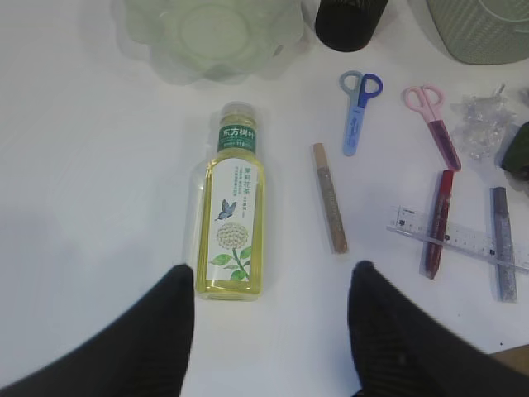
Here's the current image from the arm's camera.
Tell me where the blue scissors is, measured from the fingertips: x, y, z in cm, camera axes x right, y down, z forward.
Answer:
(11.5, -14.0, 38.5)
I'm trying to figure out where the bottle is compared to the tips of the gripper fingers. Can you give me x, y, z in cm? The axes follow the camera: x right, y down, z forward.
Answer:
(-3.1, 1.2, 24.4)
